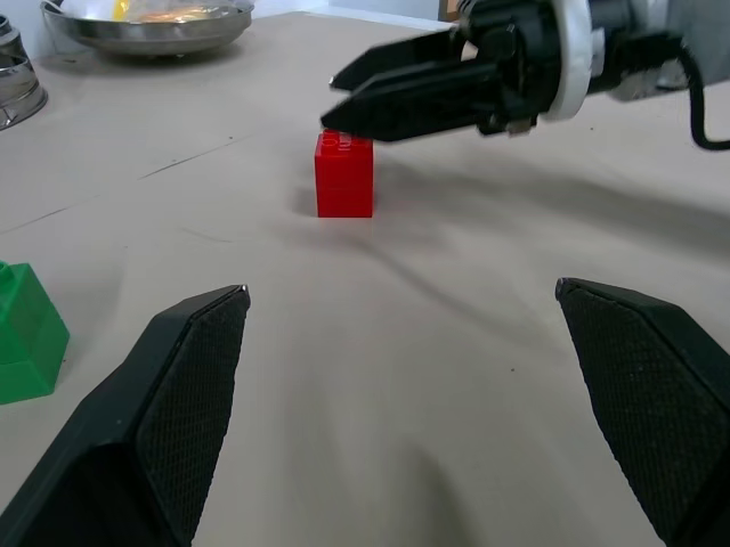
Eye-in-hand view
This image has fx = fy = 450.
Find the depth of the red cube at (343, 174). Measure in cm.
23.8cm

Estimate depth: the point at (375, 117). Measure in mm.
191mm

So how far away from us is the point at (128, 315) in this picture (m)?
0.199m

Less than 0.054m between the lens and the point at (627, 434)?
no

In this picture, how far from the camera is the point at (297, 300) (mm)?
207mm

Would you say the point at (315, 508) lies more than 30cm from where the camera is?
no

